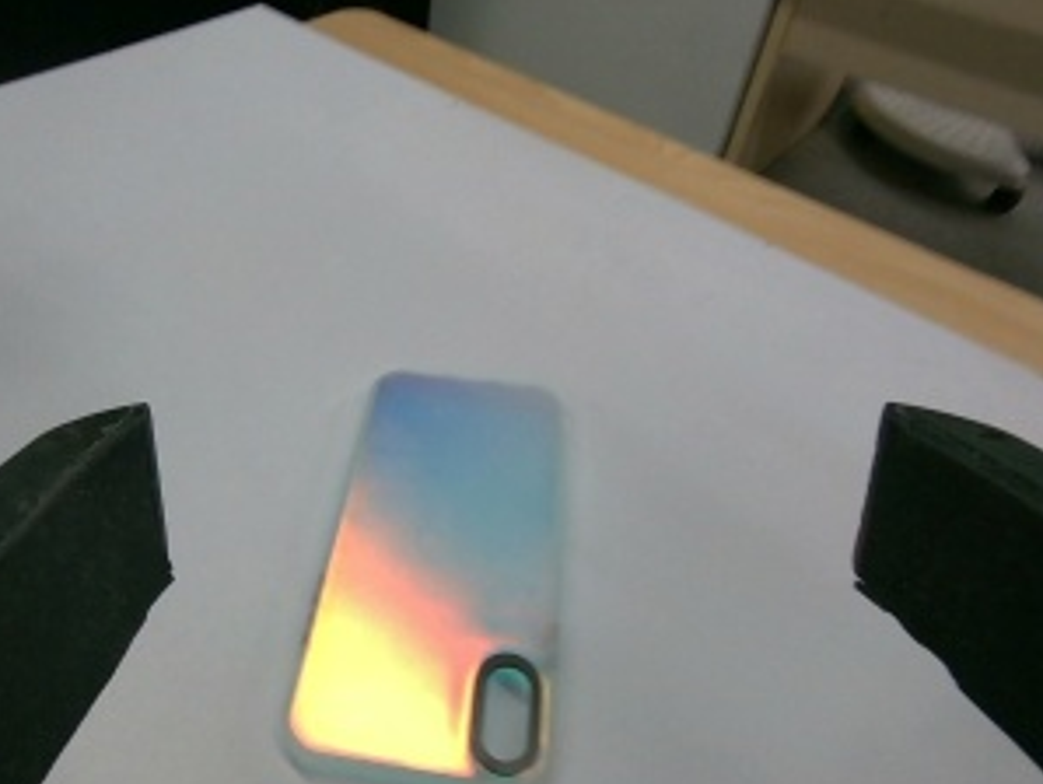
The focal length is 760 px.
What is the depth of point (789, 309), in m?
0.353
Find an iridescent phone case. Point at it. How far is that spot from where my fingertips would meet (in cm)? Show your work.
Where the fingertips would meet: at (502, 428), depth ≈ 11.2 cm
Iridescent phone case: at (421, 701), depth ≈ 21.8 cm
Forward = object depth - fingertip depth = 21.8 - 11.2 = 10.6 cm
Right of the fingertips ≈ -1.5 cm
Down from the fingertips ≈ 8.5 cm
Total distance = √(forward² + right² + down²) = √(10.6² + (-1.5)² + 8.5²) = 13.7 cm
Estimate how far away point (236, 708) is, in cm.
21.3
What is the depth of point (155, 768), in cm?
20.1
